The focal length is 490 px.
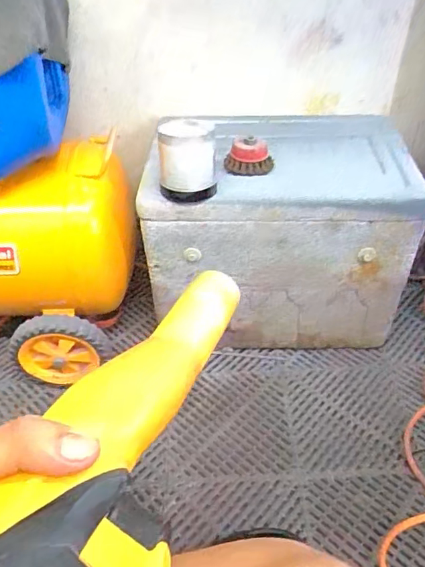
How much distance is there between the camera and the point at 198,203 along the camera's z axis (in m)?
0.700

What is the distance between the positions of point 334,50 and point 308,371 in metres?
0.571

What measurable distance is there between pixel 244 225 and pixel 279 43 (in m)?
0.362

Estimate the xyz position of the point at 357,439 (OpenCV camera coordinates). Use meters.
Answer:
(0.232, 0.248, 0.787)

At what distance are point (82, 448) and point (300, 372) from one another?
0.708m

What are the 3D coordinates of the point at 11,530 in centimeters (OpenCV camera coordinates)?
(-7.6, 9.3, 18.9)

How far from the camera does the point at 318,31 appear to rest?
83.3 centimetres

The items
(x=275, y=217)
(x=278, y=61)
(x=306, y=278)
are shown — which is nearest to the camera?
(x=275, y=217)

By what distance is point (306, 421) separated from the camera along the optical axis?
80.9 centimetres

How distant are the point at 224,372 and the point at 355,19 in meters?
0.678

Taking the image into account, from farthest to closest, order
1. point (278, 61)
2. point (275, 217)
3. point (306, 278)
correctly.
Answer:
1. point (278, 61)
2. point (306, 278)
3. point (275, 217)

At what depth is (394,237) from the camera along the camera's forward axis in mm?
733

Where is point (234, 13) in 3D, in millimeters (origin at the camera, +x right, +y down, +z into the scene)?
(37, -445, 807)

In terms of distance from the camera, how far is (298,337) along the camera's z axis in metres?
0.886

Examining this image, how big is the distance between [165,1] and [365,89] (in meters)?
0.418

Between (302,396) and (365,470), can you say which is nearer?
(365,470)

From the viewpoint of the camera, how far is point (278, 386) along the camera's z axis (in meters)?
0.856

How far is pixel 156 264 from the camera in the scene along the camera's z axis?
0.778 meters

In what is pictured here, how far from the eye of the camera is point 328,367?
88.8cm

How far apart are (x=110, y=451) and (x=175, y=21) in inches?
30.15

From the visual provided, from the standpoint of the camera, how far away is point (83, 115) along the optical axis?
3.017ft

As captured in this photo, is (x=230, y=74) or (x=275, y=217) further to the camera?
(x=230, y=74)
